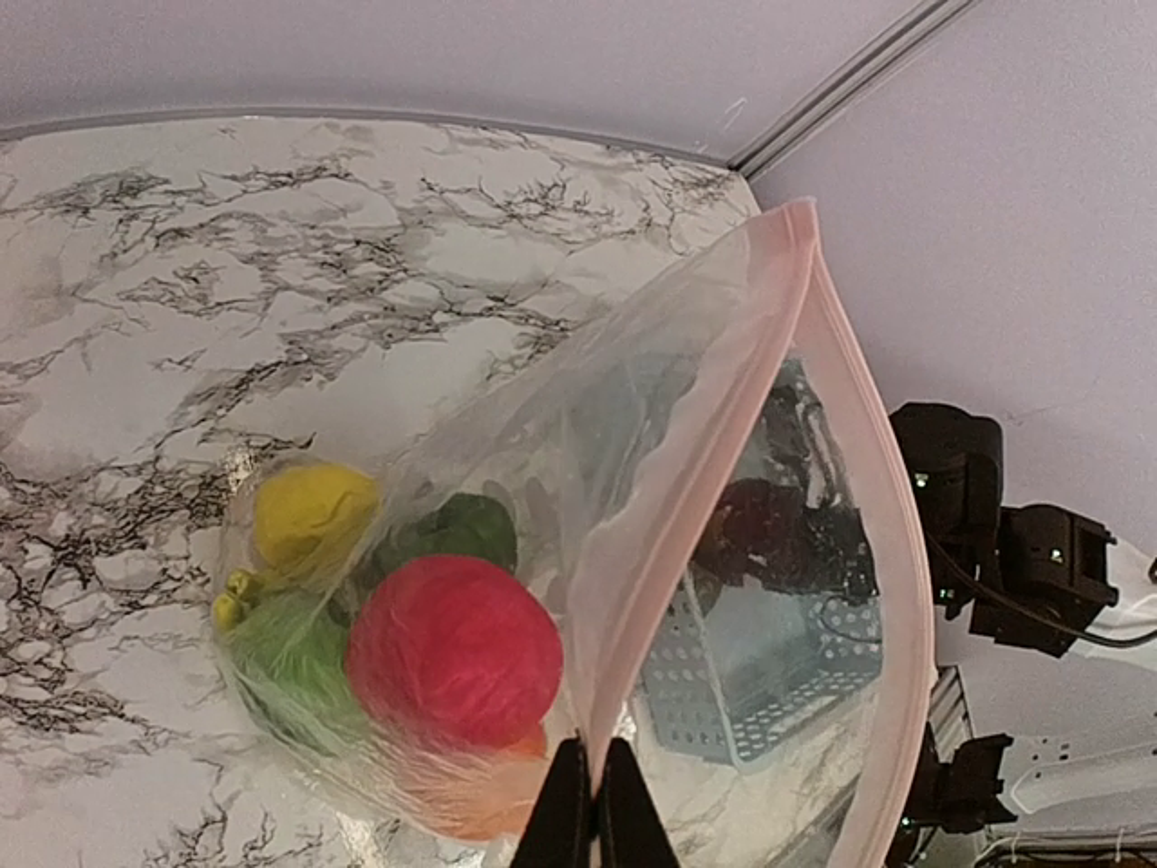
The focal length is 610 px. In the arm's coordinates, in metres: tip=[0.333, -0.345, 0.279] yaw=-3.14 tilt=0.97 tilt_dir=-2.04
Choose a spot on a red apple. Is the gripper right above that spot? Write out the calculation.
Red apple: pixel (452, 651)
Going straight down, the gripper lands at: (334, 701)
Gap right in the picture ≈ 0.013 m
Gap up in the picture ≈ 0.025 m
Picture right, in the arm's axes = (cos(yaw), sin(yaw)) = (cos(-3.14), sin(-3.14)) = (-1.000, -0.002)
Picture up, in the arm's axes = (-sin(yaw), cos(yaw)) = (0.002, -1.000)
Move = gap right × picture right + gap up × picture up = 0.013 × (-1.000, -0.002) + 0.025 × (0.002, -1.000) = (-0.013, -0.025) m
Goal = tip + move = (0.333, -0.345) + (-0.013, -0.025) = (0.320, -0.370) m
Length of the move = √((-0.013)² + (-0.025)²) = 0.028 m
Lined up (within 0.02 m)? 0.028 ≥ 0.02, so no
